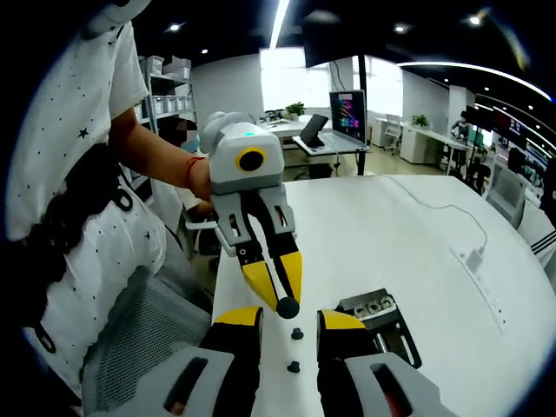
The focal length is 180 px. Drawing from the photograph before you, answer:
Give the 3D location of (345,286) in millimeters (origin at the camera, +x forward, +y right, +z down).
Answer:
(309, 108, 120)

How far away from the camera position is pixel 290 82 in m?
3.273

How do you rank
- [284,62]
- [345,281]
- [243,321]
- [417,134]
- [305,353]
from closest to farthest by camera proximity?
1. [243,321]
2. [305,353]
3. [345,281]
4. [417,134]
5. [284,62]

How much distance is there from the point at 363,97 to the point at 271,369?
825 mm

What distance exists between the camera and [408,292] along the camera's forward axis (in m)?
0.273

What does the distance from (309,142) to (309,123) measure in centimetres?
18.1

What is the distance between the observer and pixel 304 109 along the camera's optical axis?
274.7cm

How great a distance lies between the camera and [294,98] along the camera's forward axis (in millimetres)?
3496

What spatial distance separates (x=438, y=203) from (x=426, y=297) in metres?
0.437

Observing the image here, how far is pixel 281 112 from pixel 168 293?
336.9 cm

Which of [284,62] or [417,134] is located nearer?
[417,134]

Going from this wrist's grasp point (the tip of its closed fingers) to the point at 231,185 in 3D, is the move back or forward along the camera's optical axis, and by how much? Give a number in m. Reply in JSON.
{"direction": "forward", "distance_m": 0.053}

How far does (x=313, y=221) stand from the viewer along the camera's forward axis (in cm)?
47.0

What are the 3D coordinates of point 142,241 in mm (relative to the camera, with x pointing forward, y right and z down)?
(189, -191, 29)

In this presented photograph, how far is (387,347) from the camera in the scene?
0.182 meters

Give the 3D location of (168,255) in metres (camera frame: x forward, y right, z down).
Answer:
(0.268, -0.201, 0.061)

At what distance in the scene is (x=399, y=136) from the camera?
2.959m

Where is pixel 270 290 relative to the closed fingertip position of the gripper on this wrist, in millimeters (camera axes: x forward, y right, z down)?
(20, -17, -3)

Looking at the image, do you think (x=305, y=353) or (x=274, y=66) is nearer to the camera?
(x=305, y=353)

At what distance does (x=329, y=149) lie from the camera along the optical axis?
66.9 cm

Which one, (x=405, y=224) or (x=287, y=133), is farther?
(x=287, y=133)

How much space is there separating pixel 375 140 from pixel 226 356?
466.9 centimetres

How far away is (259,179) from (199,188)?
0.094 m

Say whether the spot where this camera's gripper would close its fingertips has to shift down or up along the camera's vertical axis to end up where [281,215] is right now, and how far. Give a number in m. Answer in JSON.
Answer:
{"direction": "up", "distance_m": 0.067}

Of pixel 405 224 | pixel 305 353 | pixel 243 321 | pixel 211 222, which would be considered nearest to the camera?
pixel 243 321

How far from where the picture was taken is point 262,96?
344.8cm

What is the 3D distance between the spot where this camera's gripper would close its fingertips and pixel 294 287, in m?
0.026
